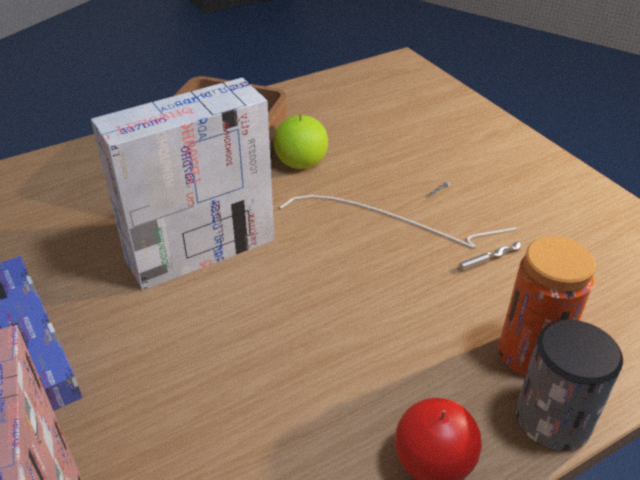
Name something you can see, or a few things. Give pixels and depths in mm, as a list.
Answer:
- can (568,384): 596 mm

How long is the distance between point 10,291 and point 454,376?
1.611ft

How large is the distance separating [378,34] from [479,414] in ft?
9.288

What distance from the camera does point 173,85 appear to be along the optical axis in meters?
2.899

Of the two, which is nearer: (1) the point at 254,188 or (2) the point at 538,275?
(2) the point at 538,275

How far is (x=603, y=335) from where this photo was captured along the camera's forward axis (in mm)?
624

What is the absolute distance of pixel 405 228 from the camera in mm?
907

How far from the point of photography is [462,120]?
1.109 meters

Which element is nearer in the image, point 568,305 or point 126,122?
point 568,305

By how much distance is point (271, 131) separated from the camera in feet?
3.307

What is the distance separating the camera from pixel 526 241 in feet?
2.914

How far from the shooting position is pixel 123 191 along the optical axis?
72.5cm

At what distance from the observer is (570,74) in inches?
117.54

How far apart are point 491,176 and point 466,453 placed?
50.1cm

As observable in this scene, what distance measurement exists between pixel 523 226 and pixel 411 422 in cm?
39.7

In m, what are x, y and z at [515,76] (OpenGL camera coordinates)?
(0.837, 0.700, -2.970)

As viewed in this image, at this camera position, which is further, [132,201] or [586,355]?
[132,201]

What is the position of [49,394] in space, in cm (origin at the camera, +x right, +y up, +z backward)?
(-26.3, -15.0, -67.5)
